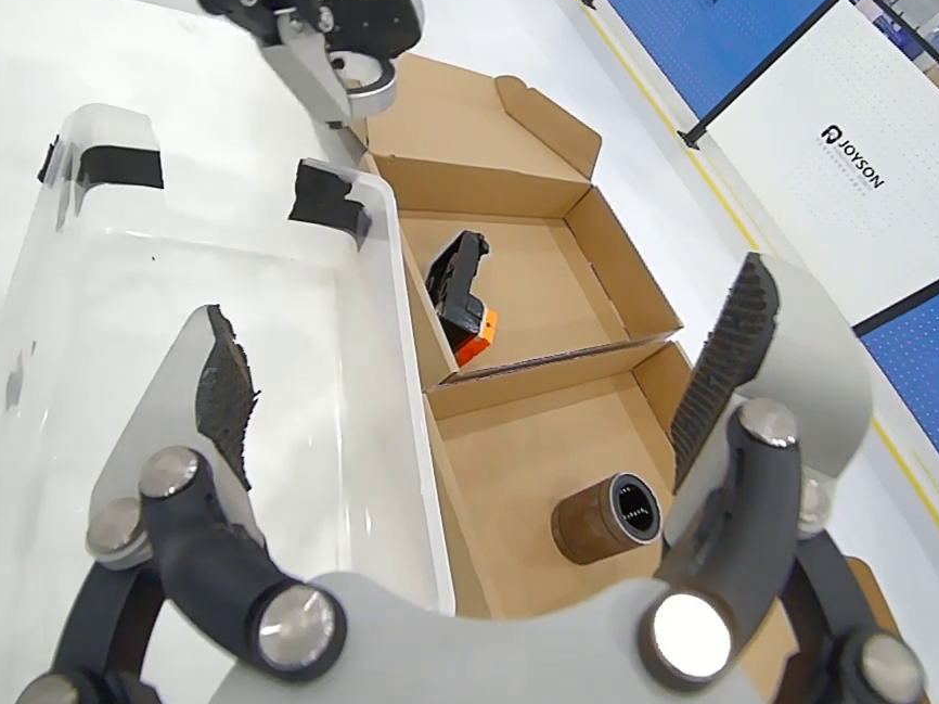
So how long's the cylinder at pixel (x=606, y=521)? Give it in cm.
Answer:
8
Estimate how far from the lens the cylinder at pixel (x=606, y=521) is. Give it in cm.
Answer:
36
